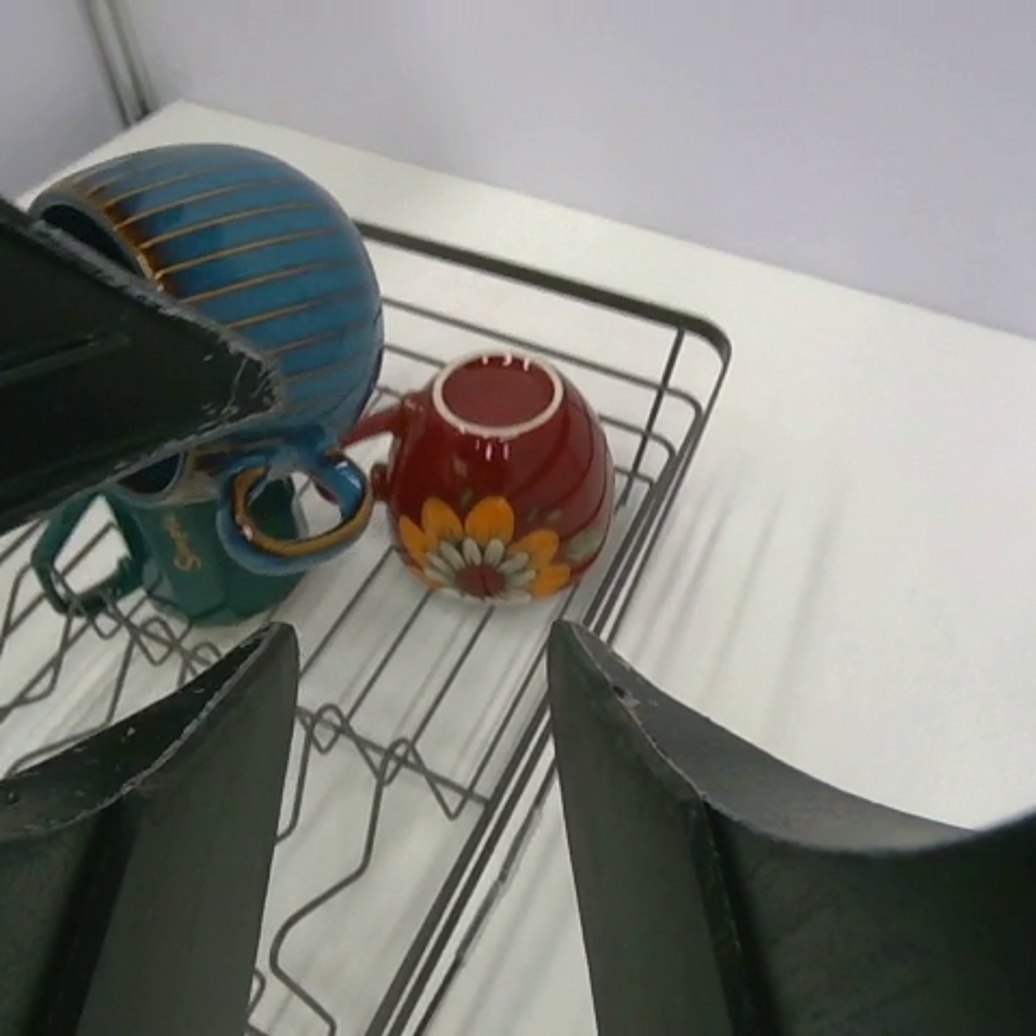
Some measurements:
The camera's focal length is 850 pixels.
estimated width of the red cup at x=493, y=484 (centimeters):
10.4
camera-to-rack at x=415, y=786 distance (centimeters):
36.3
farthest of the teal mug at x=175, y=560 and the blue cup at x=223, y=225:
teal mug
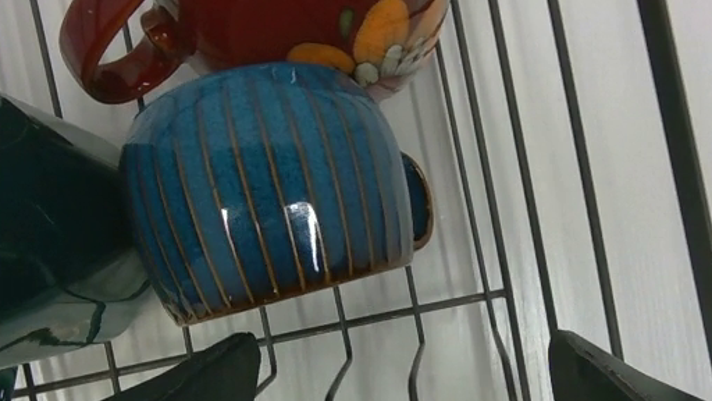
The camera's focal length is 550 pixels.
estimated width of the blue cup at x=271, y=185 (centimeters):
7.6
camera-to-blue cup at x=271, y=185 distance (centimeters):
13.5
